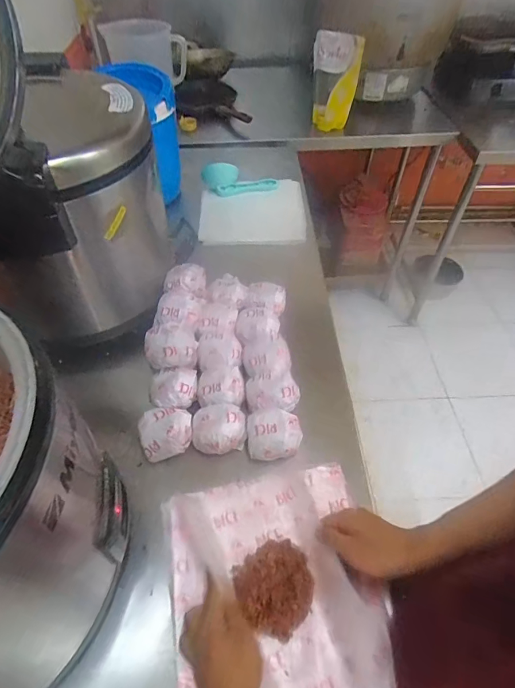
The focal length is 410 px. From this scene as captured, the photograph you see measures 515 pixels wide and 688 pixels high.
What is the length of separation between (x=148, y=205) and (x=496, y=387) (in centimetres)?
200.6

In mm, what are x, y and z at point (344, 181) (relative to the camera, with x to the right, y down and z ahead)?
(357, -666, 1702)

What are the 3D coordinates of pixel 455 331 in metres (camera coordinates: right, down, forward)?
(0.970, -0.063, 2.024)

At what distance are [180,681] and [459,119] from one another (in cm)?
188.0

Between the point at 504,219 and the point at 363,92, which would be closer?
the point at 363,92

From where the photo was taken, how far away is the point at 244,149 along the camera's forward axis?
1.318m

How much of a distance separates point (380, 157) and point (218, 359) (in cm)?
117.8

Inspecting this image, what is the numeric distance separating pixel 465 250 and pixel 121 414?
203.7 centimetres

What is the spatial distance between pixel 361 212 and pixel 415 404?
879 mm

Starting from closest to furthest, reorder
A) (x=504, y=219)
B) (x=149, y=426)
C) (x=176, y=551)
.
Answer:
(x=176, y=551), (x=149, y=426), (x=504, y=219)

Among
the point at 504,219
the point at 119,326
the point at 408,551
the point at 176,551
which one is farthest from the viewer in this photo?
the point at 504,219

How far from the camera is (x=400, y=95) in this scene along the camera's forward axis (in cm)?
143.0

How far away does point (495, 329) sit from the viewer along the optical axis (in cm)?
203.0

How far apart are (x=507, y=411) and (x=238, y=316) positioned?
1357 mm

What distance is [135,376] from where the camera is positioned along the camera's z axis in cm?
81.4

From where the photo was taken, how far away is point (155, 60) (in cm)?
141.4

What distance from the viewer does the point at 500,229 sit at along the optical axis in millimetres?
2337

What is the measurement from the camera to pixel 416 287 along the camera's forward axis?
201.3cm

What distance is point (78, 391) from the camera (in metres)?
0.762

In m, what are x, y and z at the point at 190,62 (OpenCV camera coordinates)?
(-0.244, -1.020, 1.500)

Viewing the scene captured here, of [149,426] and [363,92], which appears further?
[363,92]

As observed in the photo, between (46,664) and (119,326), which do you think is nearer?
(46,664)

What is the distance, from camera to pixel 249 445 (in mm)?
630
